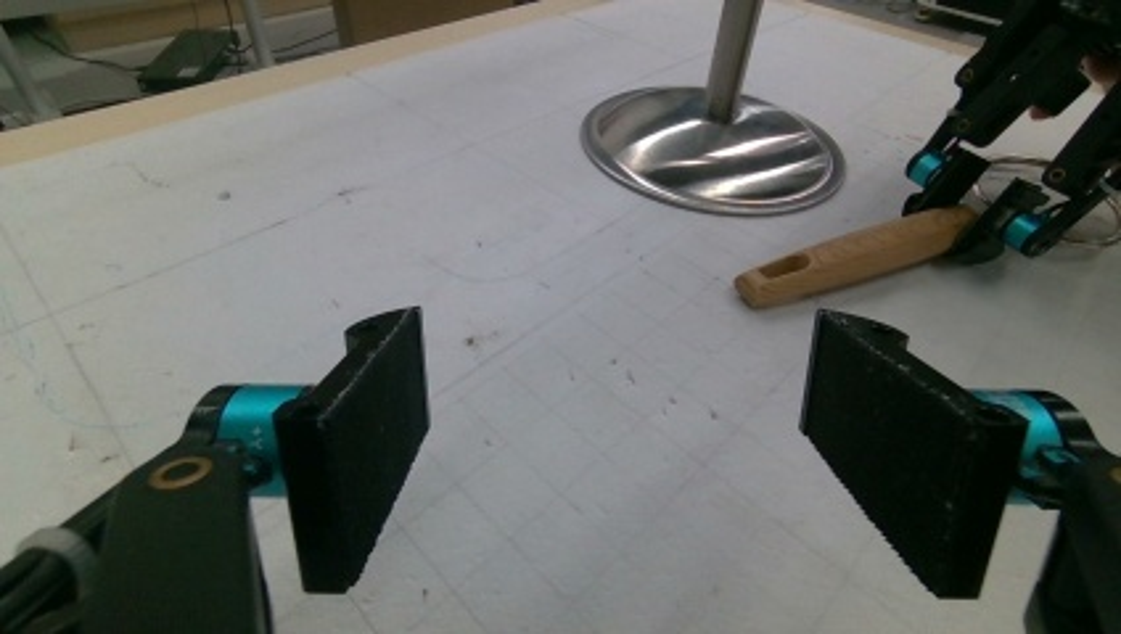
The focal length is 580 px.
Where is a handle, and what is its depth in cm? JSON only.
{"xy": [908, 241], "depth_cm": 24.8}
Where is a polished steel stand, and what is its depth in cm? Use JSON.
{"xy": [709, 151], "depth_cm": 31.2}
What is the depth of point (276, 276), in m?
0.23
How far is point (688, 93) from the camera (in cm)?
36.1
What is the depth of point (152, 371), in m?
0.20
